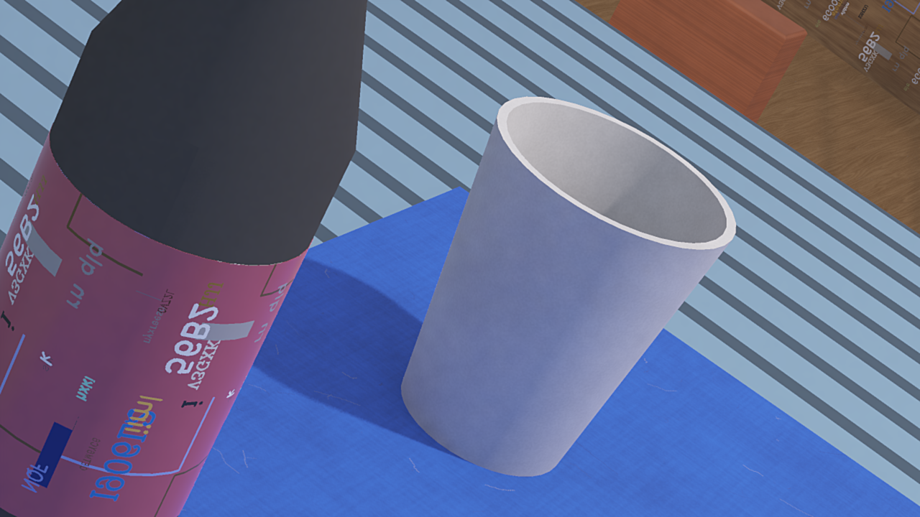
1. Tell me if the surface at (x=375, y=17) is beyond 40 cm from the camera. Write 1 for yes and 0 for no.
1
2. Which sits closer to the camera, the surface at (x=911, y=120) or the surface at (x=131, y=64), in this frame? Answer in a sentence.
Of the surface at (x=911, y=120) and the surface at (x=131, y=64), the lower depth value goes to the surface at (x=131, y=64).
3. From the camera, how far is the surface at (x=494, y=44), in cm? Answer in a sentence.
In this image, the depth of the surface at (x=494, y=44) is roughly 97.0 cm.
4. i need the depth for the cup seen at (x=556, y=282)
(in cm) Answer in a sentence.
From the viewpoint of this photo, the cup seen at (x=556, y=282) is 62.5 cm away.
5. Depth to the surface at (x=795, y=510), please. (in cm) Answer in a sentence.
From the lens, the surface at (x=795, y=510) is about 72.6 cm away.
